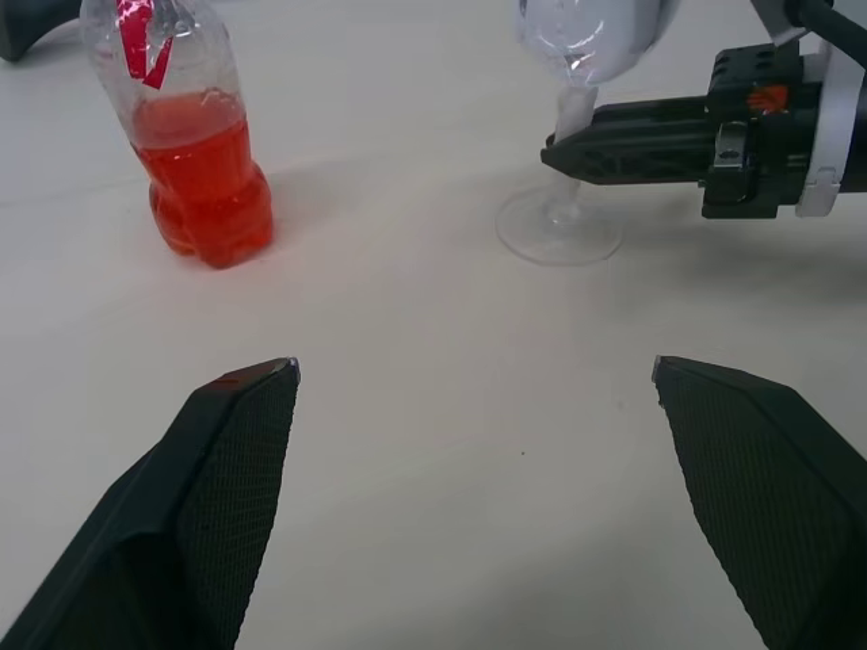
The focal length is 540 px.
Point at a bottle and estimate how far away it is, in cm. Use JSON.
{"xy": [160, 53], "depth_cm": 21.0}
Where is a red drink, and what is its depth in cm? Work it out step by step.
Position in the image: (191, 142)
Edges: (181, 96), (228, 264)
Span in pixels = √((228 − 181)² + (264 − 96)²) = 174 px
Real span ≈ 8.0 cm
Depth = focal length × real span / span in pixels = 540 × 8.0 / 174 = 24.8 cm
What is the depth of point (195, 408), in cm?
7.3
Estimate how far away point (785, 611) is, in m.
0.07
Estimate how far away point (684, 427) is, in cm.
9.2
